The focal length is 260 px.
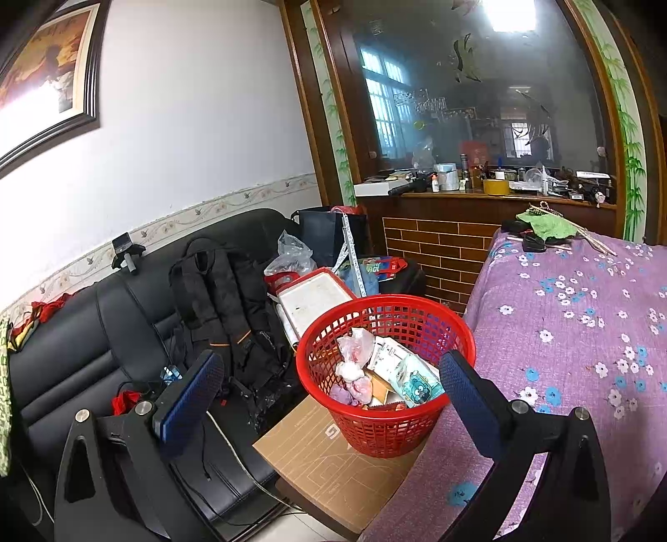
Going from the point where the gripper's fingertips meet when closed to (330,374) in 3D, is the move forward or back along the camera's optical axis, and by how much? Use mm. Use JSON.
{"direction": "forward", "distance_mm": 212}

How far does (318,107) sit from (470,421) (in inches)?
61.54

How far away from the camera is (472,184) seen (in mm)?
924

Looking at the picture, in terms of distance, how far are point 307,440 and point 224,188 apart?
48.84 inches

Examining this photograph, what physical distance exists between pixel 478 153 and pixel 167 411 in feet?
3.97

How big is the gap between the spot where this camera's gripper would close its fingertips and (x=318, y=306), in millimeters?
707

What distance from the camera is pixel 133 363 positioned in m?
0.68

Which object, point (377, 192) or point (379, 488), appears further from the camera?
point (377, 192)

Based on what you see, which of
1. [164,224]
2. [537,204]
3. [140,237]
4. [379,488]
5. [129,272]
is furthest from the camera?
[164,224]

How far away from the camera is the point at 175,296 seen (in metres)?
0.70

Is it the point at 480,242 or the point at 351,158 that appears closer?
the point at 480,242

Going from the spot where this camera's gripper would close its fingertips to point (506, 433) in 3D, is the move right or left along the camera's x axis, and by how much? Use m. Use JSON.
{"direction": "right", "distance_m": 0.053}

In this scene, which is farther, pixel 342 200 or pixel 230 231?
pixel 342 200

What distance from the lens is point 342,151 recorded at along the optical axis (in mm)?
1339

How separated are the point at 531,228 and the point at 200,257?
950 millimetres

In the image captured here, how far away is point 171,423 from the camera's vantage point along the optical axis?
0.06 meters

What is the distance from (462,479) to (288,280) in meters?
0.90

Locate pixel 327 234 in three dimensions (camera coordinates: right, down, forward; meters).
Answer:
(-0.017, -0.188, 1.110)

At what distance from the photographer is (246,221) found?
1.16 metres

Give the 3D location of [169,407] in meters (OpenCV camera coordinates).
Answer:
(-0.053, 0.042, 0.063)

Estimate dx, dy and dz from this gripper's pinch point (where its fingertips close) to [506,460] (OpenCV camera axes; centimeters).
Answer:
(4.9, 1.6, -8.6)

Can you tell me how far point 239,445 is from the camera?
0.53 meters

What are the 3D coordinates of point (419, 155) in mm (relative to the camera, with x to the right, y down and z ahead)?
(426, -592, 1093)

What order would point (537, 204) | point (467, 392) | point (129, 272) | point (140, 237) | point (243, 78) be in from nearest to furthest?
1. point (467, 392)
2. point (537, 204)
3. point (129, 272)
4. point (140, 237)
5. point (243, 78)

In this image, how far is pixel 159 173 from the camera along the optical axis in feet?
3.07

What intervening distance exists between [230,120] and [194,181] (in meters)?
0.41

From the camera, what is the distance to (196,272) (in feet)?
2.25
